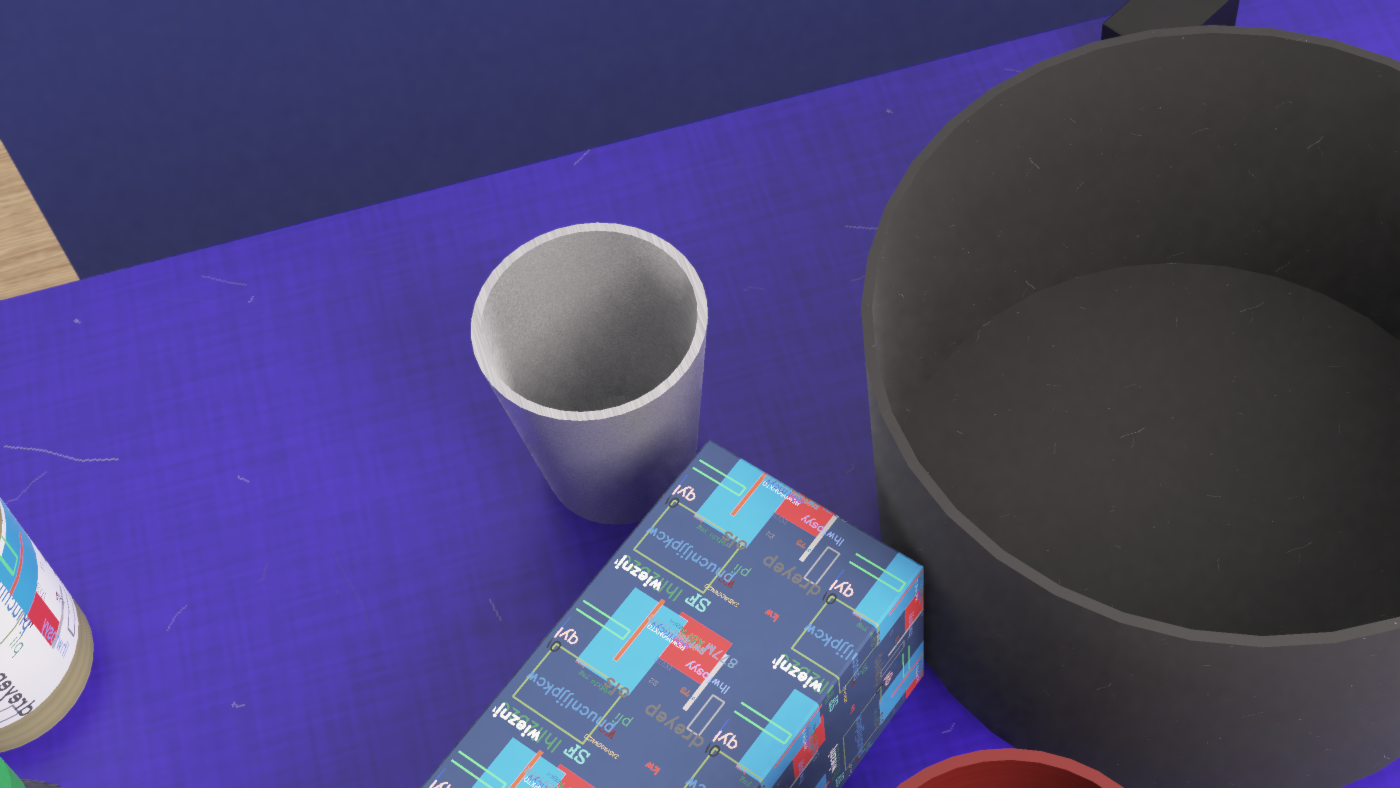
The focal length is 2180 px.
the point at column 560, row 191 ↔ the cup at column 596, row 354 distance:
3.6 inches
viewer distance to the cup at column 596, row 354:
27.6 inches
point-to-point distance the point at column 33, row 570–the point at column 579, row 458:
6.5 inches
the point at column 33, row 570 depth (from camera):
25.3 inches
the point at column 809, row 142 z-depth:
30.4 inches
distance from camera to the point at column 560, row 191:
30.3 inches
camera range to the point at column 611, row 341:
27.5 inches
